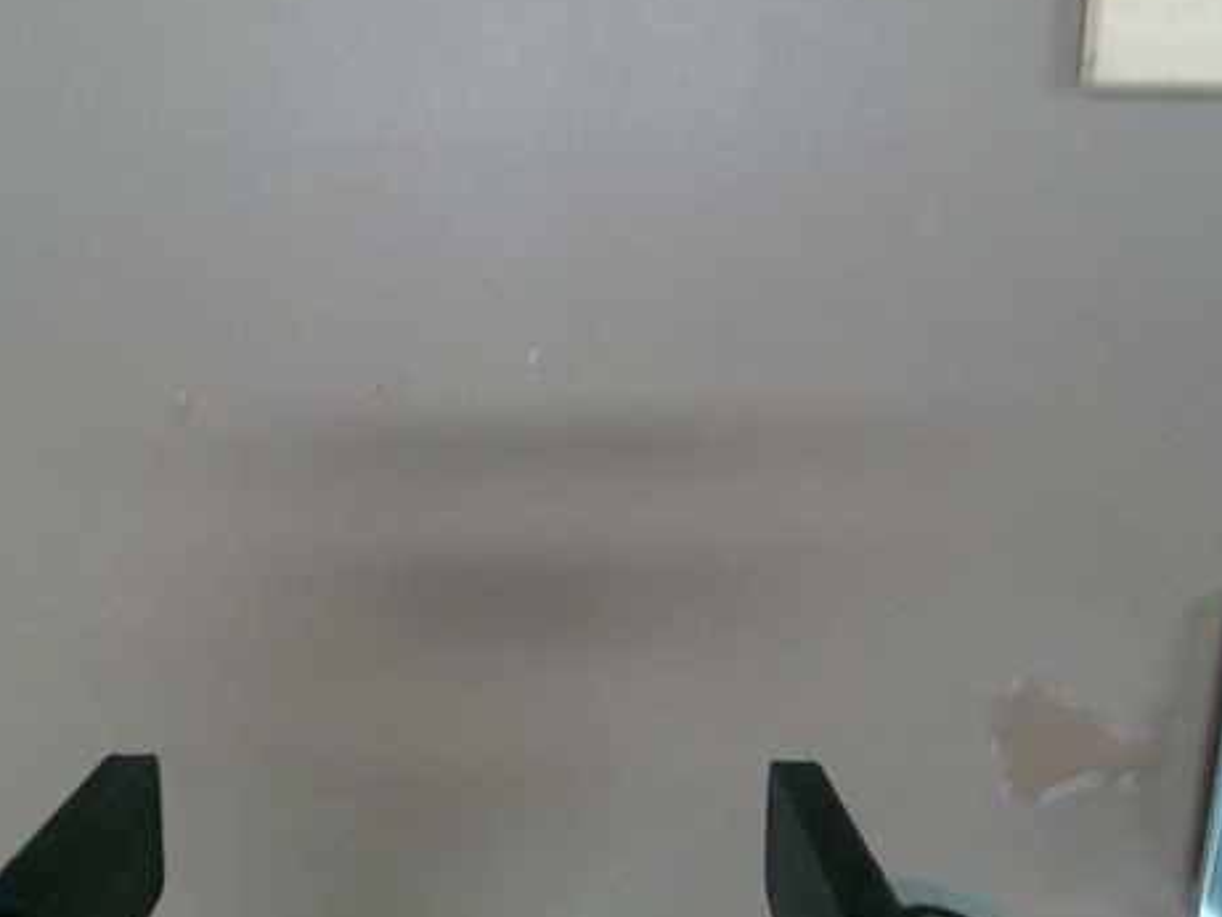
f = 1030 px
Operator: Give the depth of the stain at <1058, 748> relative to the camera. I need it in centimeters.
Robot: 56.0 cm.
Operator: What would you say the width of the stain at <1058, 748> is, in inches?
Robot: 2.3 in.
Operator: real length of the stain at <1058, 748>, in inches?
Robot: 3.4 in.
